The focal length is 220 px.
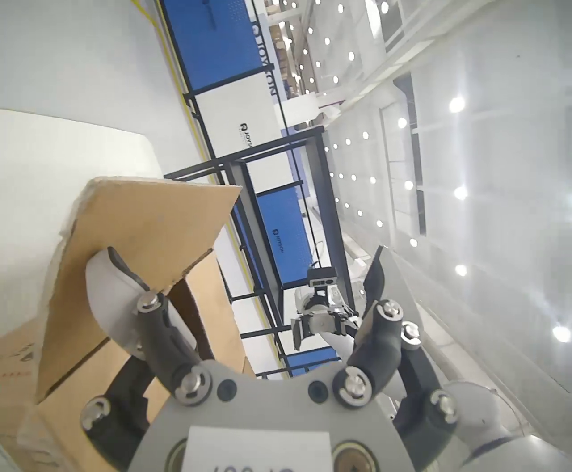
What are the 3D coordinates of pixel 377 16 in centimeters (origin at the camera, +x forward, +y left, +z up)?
(378.5, -201.2, 432.2)

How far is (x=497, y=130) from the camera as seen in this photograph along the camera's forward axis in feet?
11.110

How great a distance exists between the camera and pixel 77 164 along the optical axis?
12.65 inches

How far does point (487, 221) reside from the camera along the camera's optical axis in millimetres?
3865

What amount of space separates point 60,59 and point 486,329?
281.16 inches

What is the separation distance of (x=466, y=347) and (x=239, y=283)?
5.658 metres

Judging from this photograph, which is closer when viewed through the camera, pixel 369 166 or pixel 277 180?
pixel 277 180

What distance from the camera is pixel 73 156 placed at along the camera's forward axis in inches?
12.49

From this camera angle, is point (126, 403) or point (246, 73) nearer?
point (126, 403)

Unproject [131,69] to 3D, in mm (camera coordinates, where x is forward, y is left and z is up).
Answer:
(1593, 1133, 1359)

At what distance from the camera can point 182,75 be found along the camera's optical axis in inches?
100.17

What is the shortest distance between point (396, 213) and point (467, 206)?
166.0cm

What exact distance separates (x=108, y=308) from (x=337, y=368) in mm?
82

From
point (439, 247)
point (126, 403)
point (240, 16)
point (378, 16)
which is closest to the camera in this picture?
point (126, 403)

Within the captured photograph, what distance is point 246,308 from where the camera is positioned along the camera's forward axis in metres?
2.821

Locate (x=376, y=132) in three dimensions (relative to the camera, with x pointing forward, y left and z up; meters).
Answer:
(5.335, -2.634, 2.735)

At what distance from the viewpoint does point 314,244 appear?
3.128 meters

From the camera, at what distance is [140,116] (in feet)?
5.280

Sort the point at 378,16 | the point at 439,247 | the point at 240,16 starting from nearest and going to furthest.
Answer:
1. the point at 240,16
2. the point at 378,16
3. the point at 439,247

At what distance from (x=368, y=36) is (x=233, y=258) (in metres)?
5.037

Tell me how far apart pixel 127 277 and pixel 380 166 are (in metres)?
6.493

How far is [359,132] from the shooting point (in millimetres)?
5856

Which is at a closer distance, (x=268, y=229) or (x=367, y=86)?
(x=268, y=229)
